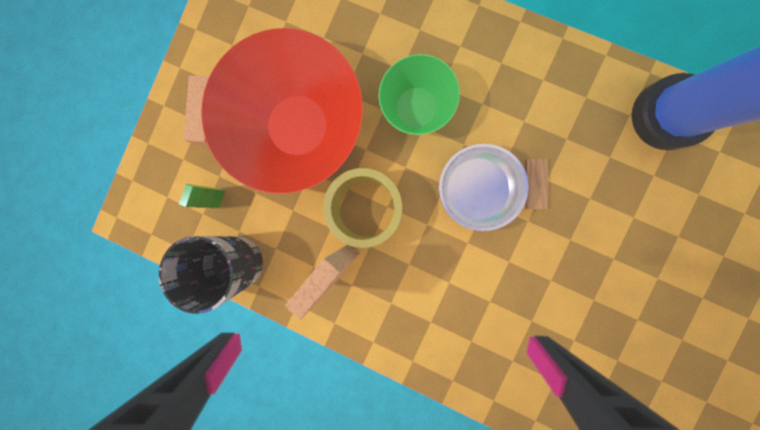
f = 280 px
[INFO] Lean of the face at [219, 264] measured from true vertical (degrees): 90 deg
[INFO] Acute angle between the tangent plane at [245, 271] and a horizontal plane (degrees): 85 deg
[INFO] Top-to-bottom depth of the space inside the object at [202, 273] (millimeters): 79 millimetres
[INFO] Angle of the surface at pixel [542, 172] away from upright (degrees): 90 deg
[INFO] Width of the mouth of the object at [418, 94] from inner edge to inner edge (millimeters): 92 millimetres
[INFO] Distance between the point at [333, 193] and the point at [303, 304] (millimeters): 135 millimetres
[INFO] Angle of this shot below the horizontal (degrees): 86 deg
